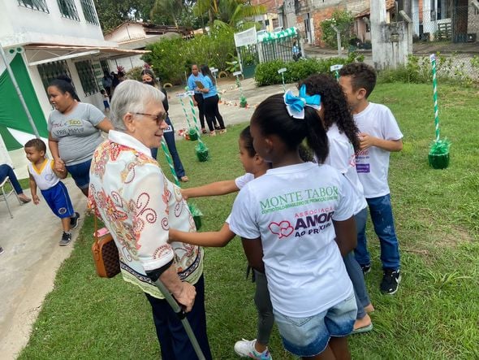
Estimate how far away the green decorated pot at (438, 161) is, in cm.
464.5
